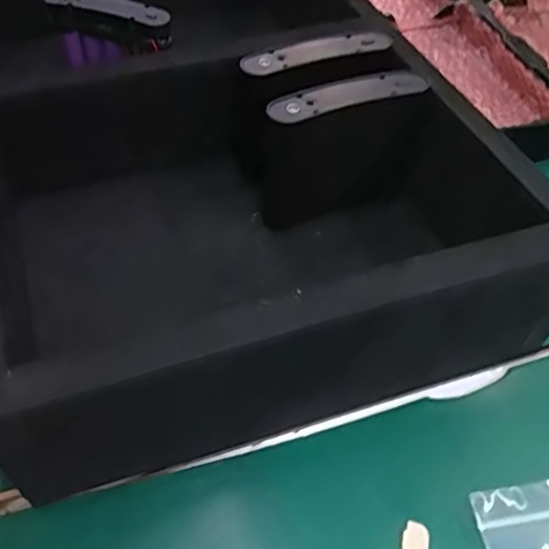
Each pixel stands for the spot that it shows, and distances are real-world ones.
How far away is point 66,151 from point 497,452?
0.38 metres

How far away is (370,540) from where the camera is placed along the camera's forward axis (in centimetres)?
35.6

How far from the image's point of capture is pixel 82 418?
301mm

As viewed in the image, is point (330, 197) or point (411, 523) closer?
point (411, 523)

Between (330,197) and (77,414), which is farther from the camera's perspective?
(330,197)

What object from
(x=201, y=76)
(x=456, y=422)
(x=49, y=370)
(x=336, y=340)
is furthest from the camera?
(x=201, y=76)

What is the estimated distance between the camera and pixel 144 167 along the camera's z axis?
50.9 centimetres

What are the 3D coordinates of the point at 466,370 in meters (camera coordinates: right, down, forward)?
(0.131, 0.065, 0.423)

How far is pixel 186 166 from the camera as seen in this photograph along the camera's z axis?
509mm

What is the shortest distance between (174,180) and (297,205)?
4.16 inches

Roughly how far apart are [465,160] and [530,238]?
0.14m

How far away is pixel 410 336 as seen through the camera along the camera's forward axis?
361 mm

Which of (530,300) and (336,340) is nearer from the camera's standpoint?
(336,340)

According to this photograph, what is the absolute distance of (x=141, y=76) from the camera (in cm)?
45.3

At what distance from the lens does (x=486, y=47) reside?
678 millimetres

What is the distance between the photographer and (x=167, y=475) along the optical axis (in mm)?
374

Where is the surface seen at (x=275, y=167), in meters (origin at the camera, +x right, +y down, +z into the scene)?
(0.000, -0.086, 0.489)

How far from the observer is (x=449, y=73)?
0.66 meters

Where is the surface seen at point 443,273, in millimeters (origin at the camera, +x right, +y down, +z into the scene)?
(92, 0, 338)

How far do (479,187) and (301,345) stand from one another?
23.9 cm

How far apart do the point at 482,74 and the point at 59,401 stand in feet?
1.87

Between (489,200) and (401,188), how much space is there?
66 millimetres

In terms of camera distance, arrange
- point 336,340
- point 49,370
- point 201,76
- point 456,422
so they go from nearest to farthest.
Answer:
point 49,370 → point 336,340 → point 456,422 → point 201,76
